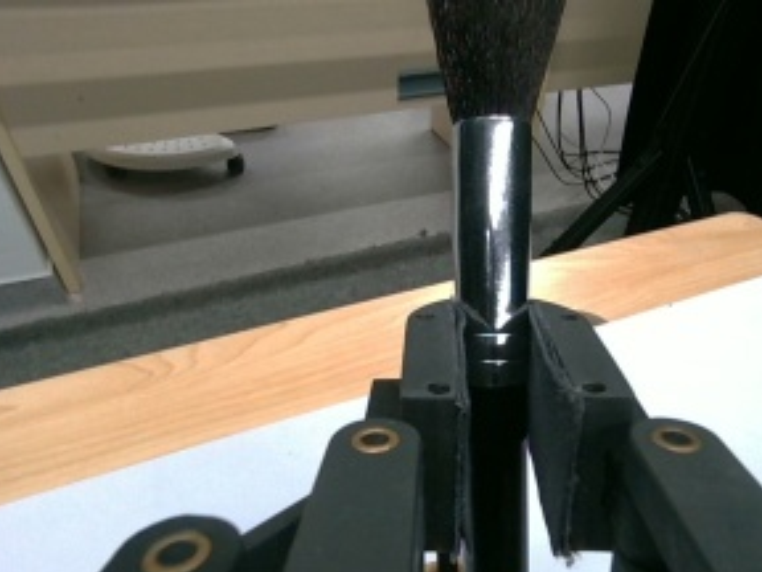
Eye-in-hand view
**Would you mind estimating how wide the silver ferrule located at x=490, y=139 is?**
roughly 1.1 cm

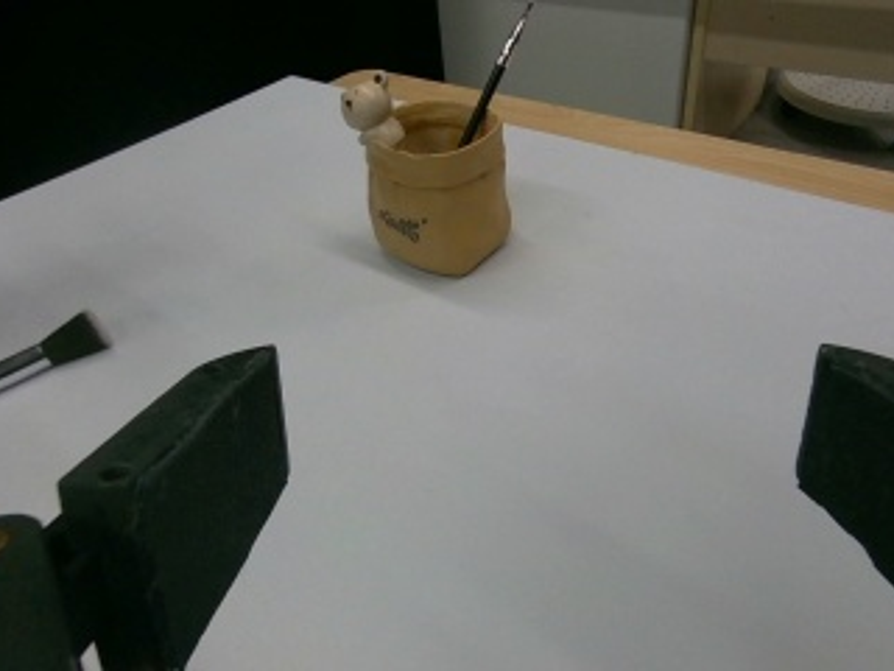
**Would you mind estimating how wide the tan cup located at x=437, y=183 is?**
roughly 7.5 cm

